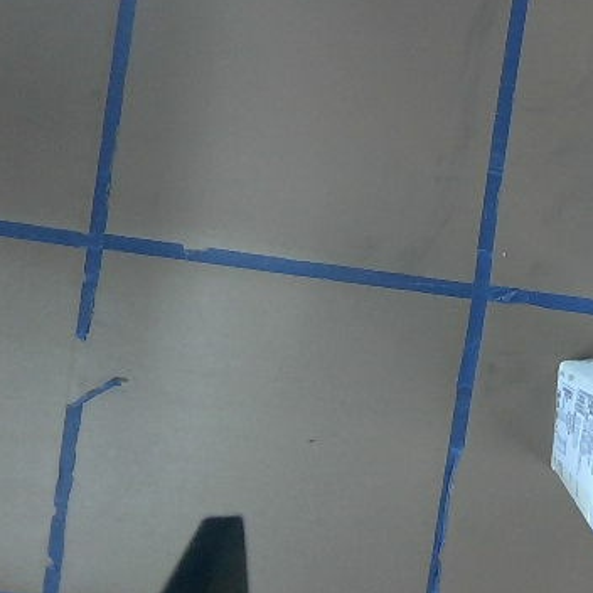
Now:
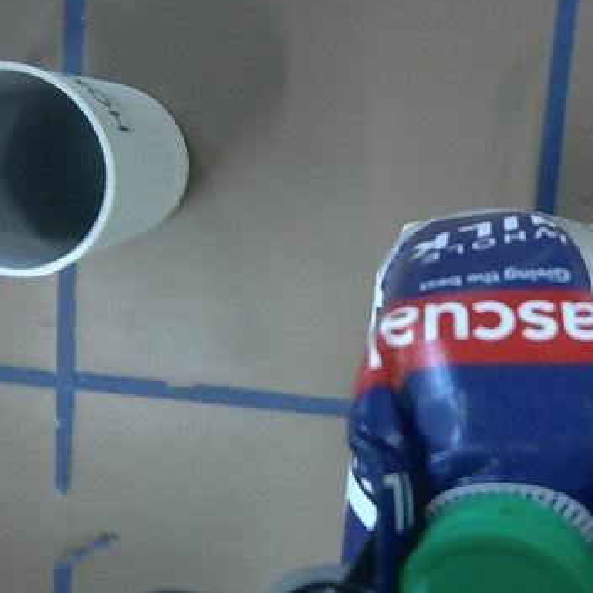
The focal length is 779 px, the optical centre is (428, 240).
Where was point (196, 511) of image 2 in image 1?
[199, 359]
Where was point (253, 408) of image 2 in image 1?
[257, 270]
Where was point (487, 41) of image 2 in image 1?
out of view
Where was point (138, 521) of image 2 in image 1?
[148, 367]
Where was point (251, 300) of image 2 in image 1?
[262, 178]
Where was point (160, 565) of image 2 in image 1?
[164, 408]
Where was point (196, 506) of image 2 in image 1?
[200, 354]
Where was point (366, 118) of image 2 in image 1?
[366, 36]
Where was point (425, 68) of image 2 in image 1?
[415, 0]
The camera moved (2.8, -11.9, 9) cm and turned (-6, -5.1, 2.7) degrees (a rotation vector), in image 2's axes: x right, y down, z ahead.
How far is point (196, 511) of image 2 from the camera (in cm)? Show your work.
Match in image 1: (199, 359)
Lens distortion: small
Corrected for the turn = (199, 359) rotated by (6, 5.1, -2.7) degrees = (278, 284)
Disparity in y = 284 - 511 = -227 px
Pixels from centre = 284 - 240 = 44 px
Depth = (focal length * move down - pixels from centre * move ahead) / disparity = (779 * (-11.9) - 44 * 9) / (-227) = (-9270.1 - 396) / (-227) = -9666.1 / (-227) = 42.6 cm
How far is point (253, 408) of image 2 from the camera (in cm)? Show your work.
Match in image 1: (257, 270)
Lens distortion: small
Corrected for the turn = (257, 270) rotated by (6, 5.1, -2.7) degrees = (328, 195)
Disparity in y = 195 - 408 = -213 px
Pixels from centre = 195 - 240 = -45 px
Depth = (focal length * move down - pixels from centre * move ahead) / disparity = (779 * (-11.9) - (-45) * 9) / (-213) = (-9270.1 - (-405)) / (-213) = -8865.1 / (-213) = 41.6 cm
